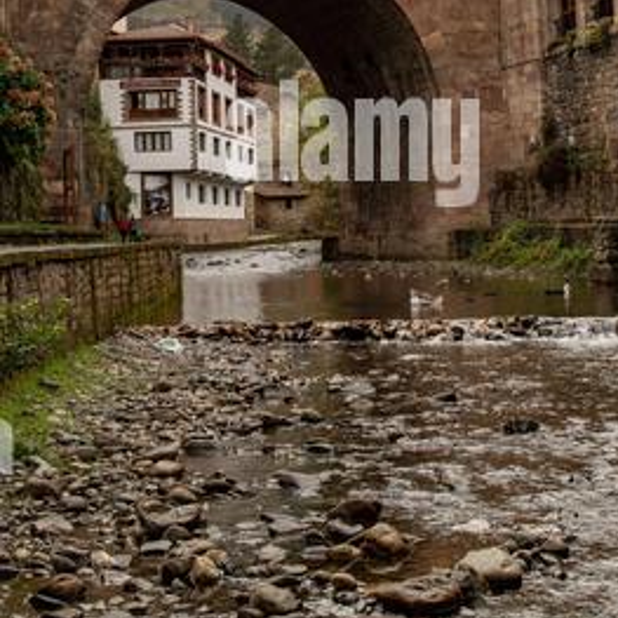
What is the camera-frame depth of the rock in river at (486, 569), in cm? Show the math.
Edge pixels: (458, 568), (524, 568)
Actual span across the line of sight ≈ 26.7 cm
Span in the image = 524 - 458 = 66 px
Focal length ≈ 1150 px
Distance = focal length · actual span / span in the image = 1150 · 26.7 / 66 = 465.2 cm
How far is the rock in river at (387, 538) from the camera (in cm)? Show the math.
Edge pixels: (360, 544), (408, 544)
Actual span across the line of sight ≈ 21.0 cm
Span in the image = 408 - 360 = 48 px
Distance = focal length · actual span / span in the image = 1150 · 21.0 / 48 = 503.1 cm
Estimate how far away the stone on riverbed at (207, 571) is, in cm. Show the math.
Edge pixels: (189, 571), (222, 571)
Actual span across the line of sight ≈ 13.7 cm
Span in the image = 222 - 189 = 33 px
Distance = focal length · actual span / span in the image = 1150 · 13.7 / 33 = 477.4 cm
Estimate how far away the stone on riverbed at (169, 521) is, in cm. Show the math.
Edge pixels: (137, 522), (203, 520)
Actual span across the line of sight ≈ 30.9 cm
Span in the image = √((203 - 137)² + (522 - 520)²) = 66 px
Distance = focal length · actual span / span in the image = 1150 · 30.9 / 66 = 538.4 cm
